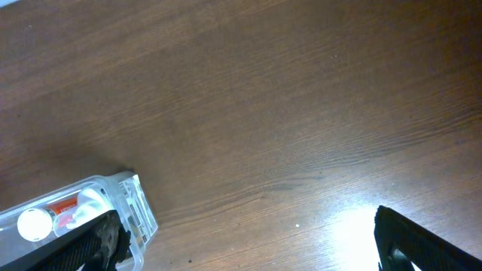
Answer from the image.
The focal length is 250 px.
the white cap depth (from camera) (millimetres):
250
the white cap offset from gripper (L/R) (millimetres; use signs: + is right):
-212
